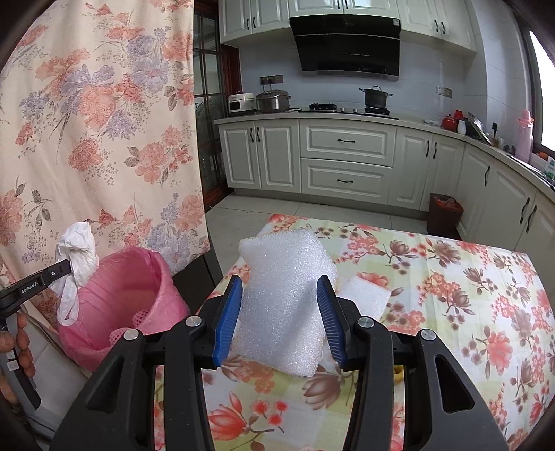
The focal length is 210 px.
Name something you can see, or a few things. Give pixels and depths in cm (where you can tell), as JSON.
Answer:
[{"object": "floral tablecloth", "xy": [468, 295]}, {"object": "white foam block", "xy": [284, 298], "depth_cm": 11.7}]

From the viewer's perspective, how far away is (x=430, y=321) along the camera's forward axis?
24.9 centimetres

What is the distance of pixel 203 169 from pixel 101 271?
6.150ft

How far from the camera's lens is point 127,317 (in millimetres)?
363

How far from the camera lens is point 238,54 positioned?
5.607 ft

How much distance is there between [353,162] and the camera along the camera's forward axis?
4.892 feet

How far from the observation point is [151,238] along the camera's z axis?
0.514 metres

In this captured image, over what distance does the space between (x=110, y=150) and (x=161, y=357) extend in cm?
49.6

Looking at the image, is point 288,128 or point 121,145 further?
point 288,128

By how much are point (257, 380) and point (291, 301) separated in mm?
184

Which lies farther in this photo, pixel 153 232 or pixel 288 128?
pixel 288 128

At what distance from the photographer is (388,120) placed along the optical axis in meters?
1.210

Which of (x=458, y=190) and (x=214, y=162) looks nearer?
(x=458, y=190)

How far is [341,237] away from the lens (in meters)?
0.450

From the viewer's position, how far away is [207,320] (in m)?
0.080

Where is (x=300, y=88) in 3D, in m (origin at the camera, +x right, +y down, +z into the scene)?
(0.207, -1.367, 1.745)

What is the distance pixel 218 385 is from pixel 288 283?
0.697ft

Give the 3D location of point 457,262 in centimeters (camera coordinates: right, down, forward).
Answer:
(38.1, 7.0, 33.6)
